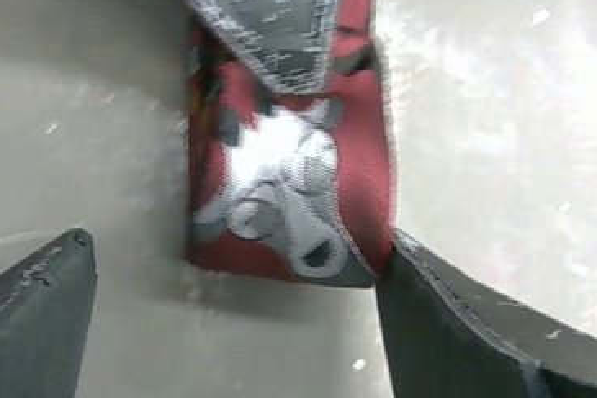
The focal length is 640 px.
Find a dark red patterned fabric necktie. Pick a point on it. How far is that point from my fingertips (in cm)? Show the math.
Where the fingertips would meet: at (231, 245), depth ≈ 14.9 cm
Dark red patterned fabric necktie: at (290, 171), depth ≈ 13.3 cm
Ahead = object depth − fingertip depth = 13.3 − 14.9 = -1.6 cm
Right of the fingertips ≈ 1.2 cm
Down from the fingertips ≈ -1.7 cm
Straight-line distance = √(ahead² + right² + down²) = √((-1.6)² + 1.2² + (-1.7)²) = 2.6 cm
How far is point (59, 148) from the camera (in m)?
0.156
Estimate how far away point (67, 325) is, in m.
0.128
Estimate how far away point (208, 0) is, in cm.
12.8
